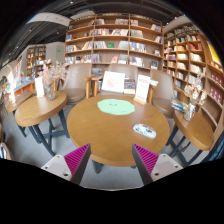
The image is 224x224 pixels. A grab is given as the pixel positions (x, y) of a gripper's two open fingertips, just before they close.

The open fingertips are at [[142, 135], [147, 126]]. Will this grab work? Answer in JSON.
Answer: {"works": true}

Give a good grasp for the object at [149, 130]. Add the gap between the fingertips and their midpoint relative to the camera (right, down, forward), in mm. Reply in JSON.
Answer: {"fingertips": [[143, 136], [148, 126]], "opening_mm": 90, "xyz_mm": [165, 93, 391]}

